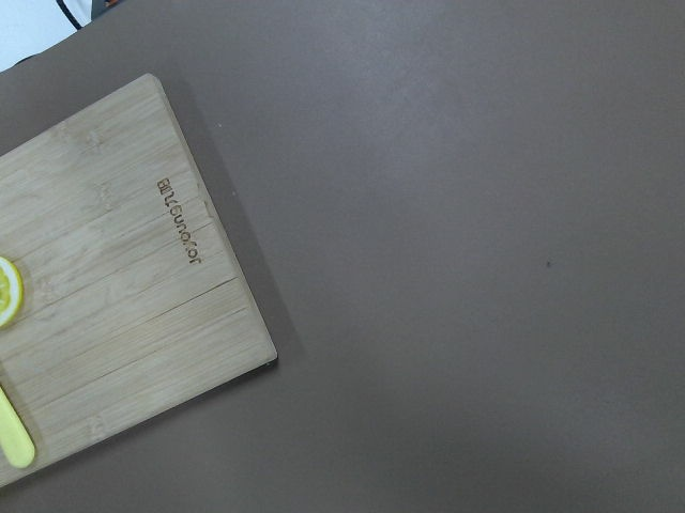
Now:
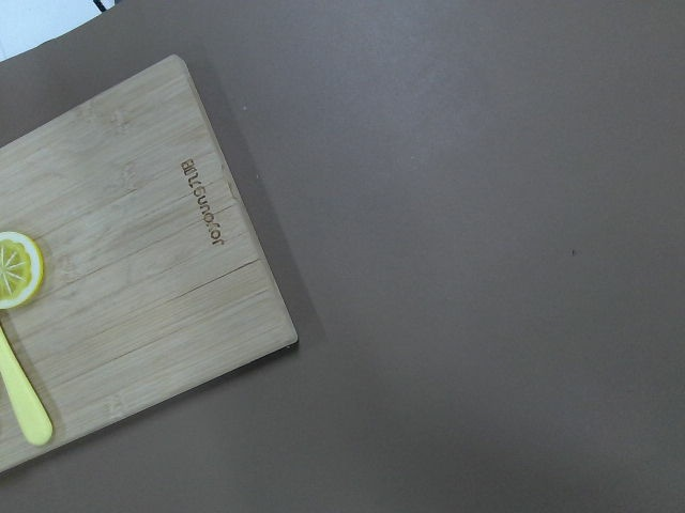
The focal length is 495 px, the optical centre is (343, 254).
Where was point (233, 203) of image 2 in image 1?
[210, 222]
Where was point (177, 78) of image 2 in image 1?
[151, 97]
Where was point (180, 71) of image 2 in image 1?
[154, 89]
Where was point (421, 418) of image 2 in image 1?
[400, 432]
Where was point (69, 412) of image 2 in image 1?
[51, 433]
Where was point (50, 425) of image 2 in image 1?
[33, 448]
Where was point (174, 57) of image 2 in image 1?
[149, 75]
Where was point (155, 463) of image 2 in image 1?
[139, 482]
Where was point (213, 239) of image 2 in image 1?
[190, 258]
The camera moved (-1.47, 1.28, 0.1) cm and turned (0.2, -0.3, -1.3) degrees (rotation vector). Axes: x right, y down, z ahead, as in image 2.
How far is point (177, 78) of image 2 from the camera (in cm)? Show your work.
Match in image 1: (151, 97)
Lens distortion: small
Corrected for the turn = (151, 97) rotated by (-0.2, 0.3, 1.3) degrees = (158, 95)
Disparity in x = 158 - 177 = -19 px
Pixels from centre = 158 - 343 = -185 px
Depth = (focal length * move right - pixels from centre * move ahead) / disparity = (495 * (-1.47) - (-185) * 0.1) / (-19) = (-727.65 - (-18.5)) / (-19) = -709.15 / (-19) = 37.3 cm
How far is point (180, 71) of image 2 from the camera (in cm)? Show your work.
Match in image 1: (154, 89)
Lens distortion: small
Corrected for the turn = (154, 89) rotated by (-0.2, 0.3, 1.3) degrees = (161, 87)
Disparity in x = 161 - 180 = -19 px
Pixels from centre = 161 - 343 = -182 px
Depth = (focal length * move right - pixels from centre * move ahead) / disparity = (495 * (-1.47) - (-182) * 0.1) / (-19) = (-727.65 - (-18.2)) / (-19) = -709.45 / (-19) = 37.3 cm
